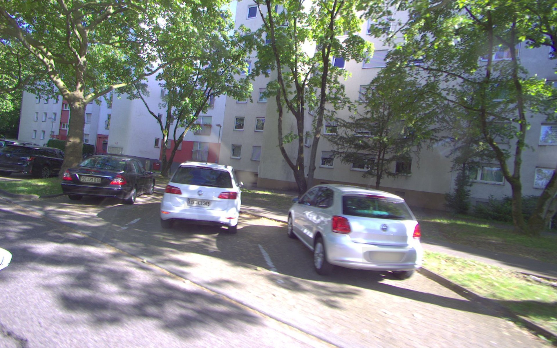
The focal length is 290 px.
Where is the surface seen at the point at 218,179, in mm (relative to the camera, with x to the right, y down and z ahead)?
(-1338, -48, 6243)

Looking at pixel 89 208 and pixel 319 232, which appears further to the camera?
pixel 89 208

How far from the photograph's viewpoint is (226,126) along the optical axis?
29.8 meters

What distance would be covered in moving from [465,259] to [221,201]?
5.58 meters

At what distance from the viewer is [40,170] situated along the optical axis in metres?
12.5

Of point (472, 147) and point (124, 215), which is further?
point (472, 147)

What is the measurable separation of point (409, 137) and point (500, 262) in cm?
1395

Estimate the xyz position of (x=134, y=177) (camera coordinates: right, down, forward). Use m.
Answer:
(-4.65, -0.15, 9.15)

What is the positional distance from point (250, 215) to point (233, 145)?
20737mm

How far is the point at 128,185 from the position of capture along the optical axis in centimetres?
867

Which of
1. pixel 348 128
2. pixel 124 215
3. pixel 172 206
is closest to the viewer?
pixel 172 206

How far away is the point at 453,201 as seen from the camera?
18.8 meters

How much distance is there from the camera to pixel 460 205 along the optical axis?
18.3 meters

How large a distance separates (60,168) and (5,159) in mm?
2704

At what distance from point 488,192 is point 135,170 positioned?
2182cm

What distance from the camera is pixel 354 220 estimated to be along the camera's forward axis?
434 centimetres

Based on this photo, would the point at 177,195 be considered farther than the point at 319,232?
Yes

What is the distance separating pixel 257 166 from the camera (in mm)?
27942

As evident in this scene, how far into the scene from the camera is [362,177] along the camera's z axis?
23539mm

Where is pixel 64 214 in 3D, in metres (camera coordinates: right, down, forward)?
(-5.09, 0.75, 6.78)

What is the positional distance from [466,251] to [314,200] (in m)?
4.72

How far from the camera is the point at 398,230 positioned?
4396 millimetres

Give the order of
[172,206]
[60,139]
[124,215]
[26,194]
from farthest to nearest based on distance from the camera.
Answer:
1. [60,139]
2. [26,194]
3. [124,215]
4. [172,206]
